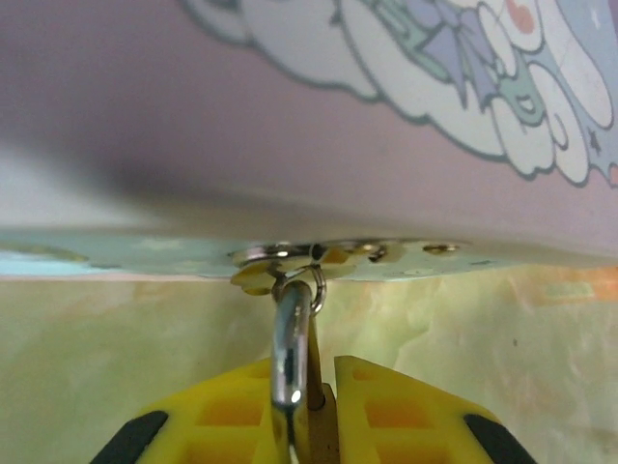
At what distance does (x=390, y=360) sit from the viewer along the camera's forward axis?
0.430ft

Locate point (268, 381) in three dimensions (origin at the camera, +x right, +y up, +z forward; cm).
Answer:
(-0.8, -3.0, 7.7)

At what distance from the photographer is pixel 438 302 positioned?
15.4 centimetres

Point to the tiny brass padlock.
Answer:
[290, 348]

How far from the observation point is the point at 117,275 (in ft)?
0.27

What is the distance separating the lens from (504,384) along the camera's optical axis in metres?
0.17

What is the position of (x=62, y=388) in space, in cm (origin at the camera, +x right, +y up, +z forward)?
(-4.9, -3.1, 7.5)

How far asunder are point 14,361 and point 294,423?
2.15 inches

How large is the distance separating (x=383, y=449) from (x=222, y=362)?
0.05 m

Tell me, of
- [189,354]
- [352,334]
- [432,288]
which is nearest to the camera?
[189,354]

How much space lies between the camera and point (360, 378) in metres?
0.08

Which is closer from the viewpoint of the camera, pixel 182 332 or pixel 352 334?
pixel 182 332

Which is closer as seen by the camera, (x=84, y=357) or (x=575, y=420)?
(x=84, y=357)

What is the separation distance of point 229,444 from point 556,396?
208 mm

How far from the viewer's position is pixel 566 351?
0.22 meters

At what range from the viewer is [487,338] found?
170 mm

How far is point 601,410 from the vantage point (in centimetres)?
22.9

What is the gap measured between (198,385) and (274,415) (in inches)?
0.76
